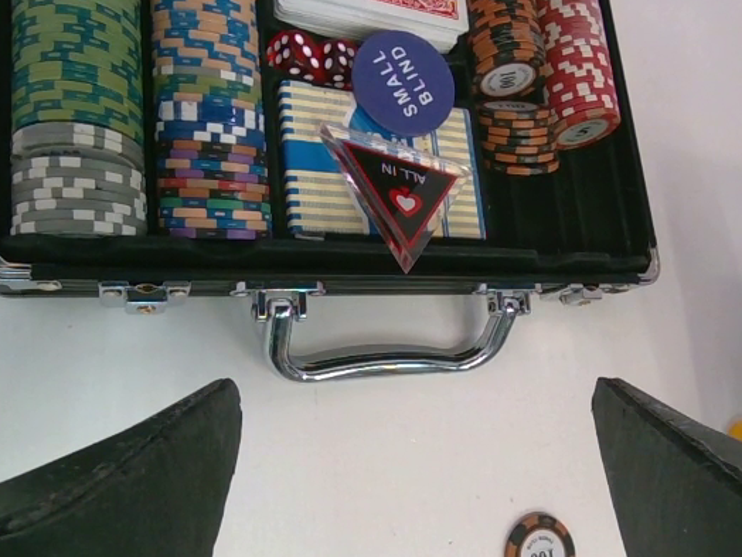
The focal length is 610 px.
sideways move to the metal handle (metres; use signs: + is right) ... -0.05
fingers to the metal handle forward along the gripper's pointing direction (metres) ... 0.07
